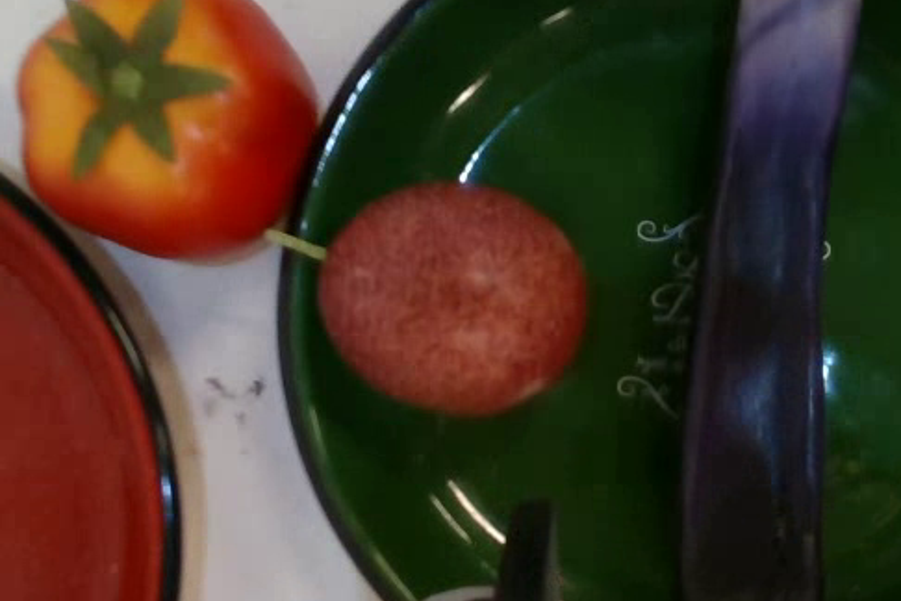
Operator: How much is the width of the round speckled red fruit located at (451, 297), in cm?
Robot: around 6.6 centimeters
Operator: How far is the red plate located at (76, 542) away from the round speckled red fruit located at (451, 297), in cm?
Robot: around 14.7 centimeters
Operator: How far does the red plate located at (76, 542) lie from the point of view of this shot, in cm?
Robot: around 32.5 centimeters
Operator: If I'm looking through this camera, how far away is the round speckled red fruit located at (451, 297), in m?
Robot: around 0.264 meters
